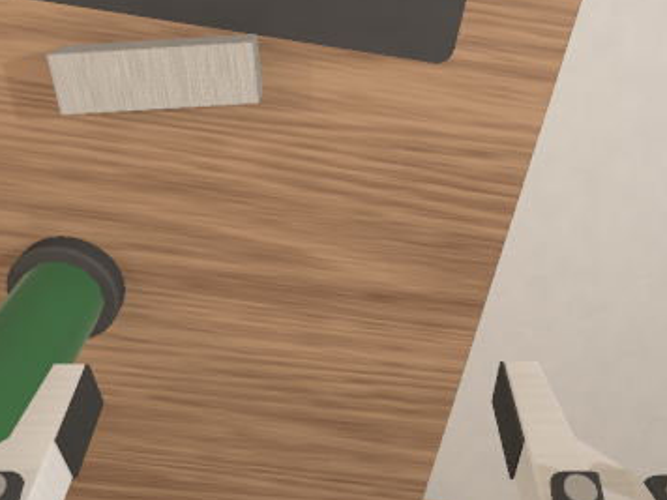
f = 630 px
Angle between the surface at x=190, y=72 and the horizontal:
0 degrees
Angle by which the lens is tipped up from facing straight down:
28 degrees
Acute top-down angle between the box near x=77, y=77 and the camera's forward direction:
89 degrees
